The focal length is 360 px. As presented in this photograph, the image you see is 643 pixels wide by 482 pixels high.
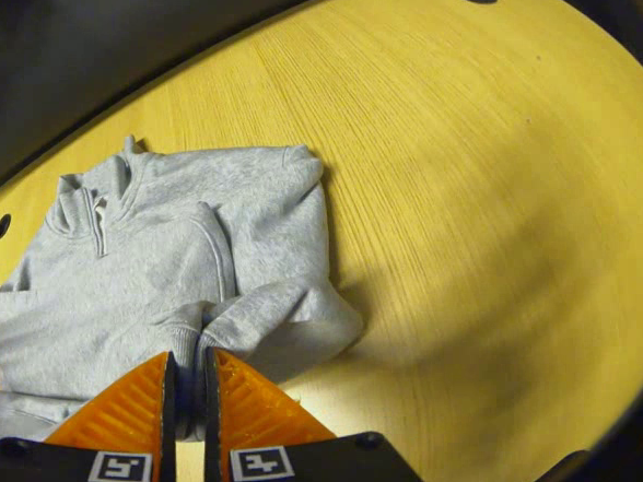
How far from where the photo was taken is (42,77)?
0.300 m

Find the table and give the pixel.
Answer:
(488, 199)

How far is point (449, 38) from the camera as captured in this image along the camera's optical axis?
1.043 feet

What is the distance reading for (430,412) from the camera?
209 mm

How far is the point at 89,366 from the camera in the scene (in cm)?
25.1

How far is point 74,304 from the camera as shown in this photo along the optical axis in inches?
11.45

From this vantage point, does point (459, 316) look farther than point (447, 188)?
No

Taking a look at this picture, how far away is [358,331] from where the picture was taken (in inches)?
8.75

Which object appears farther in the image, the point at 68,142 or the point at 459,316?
the point at 68,142

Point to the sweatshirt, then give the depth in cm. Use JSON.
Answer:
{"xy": [150, 265], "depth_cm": 27.7}

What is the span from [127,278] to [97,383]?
0.384 feet

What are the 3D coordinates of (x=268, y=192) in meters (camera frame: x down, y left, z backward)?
(-0.041, 0.040, -0.263)

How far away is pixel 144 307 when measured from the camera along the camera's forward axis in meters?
0.266

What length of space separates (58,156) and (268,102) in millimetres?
383

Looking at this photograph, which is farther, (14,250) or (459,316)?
(14,250)

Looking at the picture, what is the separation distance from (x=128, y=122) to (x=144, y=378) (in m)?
0.452

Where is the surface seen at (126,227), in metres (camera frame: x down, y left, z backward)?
(-0.013, 0.202, -0.327)

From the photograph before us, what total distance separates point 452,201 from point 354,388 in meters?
0.167

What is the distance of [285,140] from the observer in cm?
33.0
